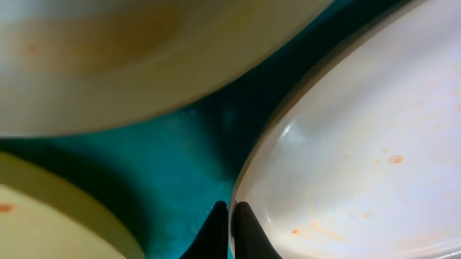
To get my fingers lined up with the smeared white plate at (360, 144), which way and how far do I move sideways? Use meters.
0.054 m right

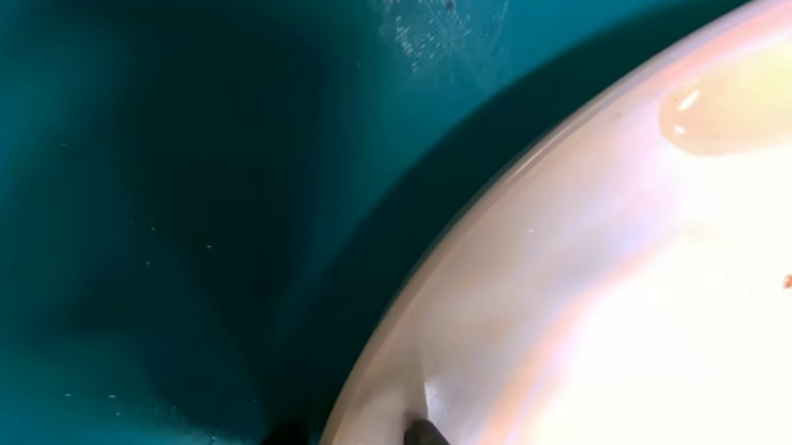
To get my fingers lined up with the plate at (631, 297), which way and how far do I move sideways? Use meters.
0.053 m right

